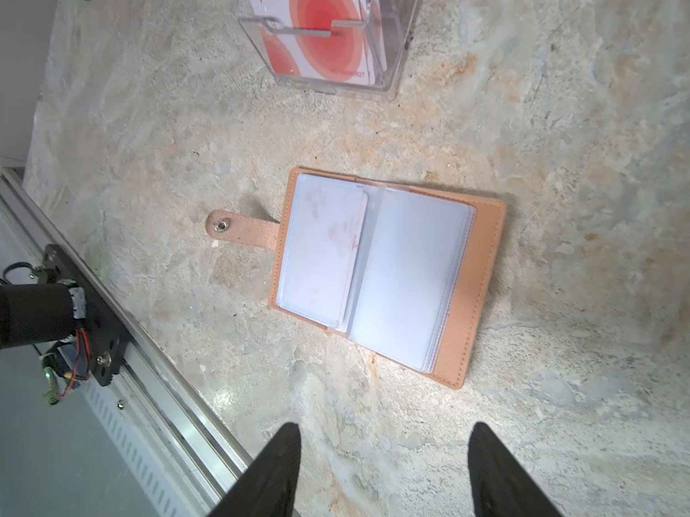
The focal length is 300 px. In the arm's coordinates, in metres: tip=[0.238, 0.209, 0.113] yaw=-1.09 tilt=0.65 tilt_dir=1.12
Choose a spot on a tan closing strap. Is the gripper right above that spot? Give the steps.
Tan closing strap: at (233, 227)
Spot straight below the gripper: (447, 362)
Error right in the image ≈ -0.166 m
Error up in the image ≈ 0.083 m
Image right, in the arm's axes = (cos(yaw), sin(yaw)) = (cos(-1.09), sin(-1.09)) = (0.462, -0.887)
Image up, in the arm's axes = (-sin(yaw), cos(yaw)) = (0.887, 0.462)
Move = error right × image right + error up × image up = -0.166 × (0.462, -0.887) + 0.083 × (0.887, 0.462) = (-0.003, 0.186) m
New position = tip + move = (0.238, 0.209) + (-0.003, 0.186) = (0.235, 0.395) m
Length of the move = √((-0.003)² + 0.186²) = 0.186 m
Lined up (within 0.02 m)? 0.186 ≥ 0.02, so no
